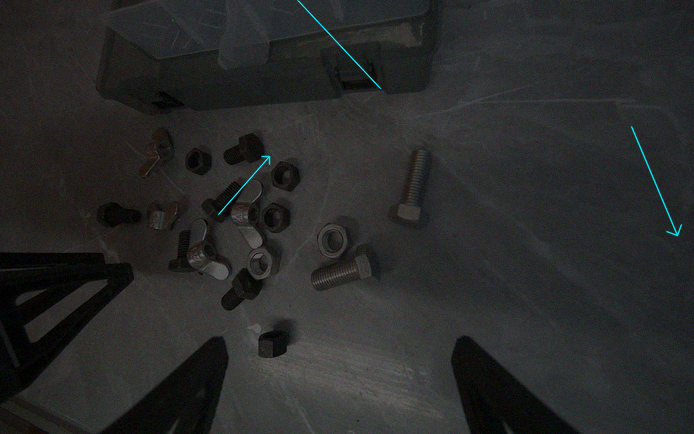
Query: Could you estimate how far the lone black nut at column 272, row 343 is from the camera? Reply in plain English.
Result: Along the camera's viewing axis, the lone black nut at column 272, row 343 is 0.18 m out.
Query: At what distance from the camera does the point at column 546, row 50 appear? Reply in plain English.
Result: The point at column 546, row 50 lies at roughly 0.17 m from the camera.
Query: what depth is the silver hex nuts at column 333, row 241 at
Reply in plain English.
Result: The silver hex nuts at column 333, row 241 are at a depth of 0.19 m.
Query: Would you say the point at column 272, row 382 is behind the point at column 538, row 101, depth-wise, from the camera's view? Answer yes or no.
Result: Yes
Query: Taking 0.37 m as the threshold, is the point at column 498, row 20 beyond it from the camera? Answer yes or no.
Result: No
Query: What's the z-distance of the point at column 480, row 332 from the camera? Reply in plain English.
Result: Relative to the camera, the point at column 480, row 332 sits at a depth of 0.16 m.
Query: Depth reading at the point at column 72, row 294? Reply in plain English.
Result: The distance between the camera and the point at column 72, row 294 comes out to 0.27 m.
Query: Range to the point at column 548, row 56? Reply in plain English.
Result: The point at column 548, row 56 appears at a camera distance of 0.17 m.
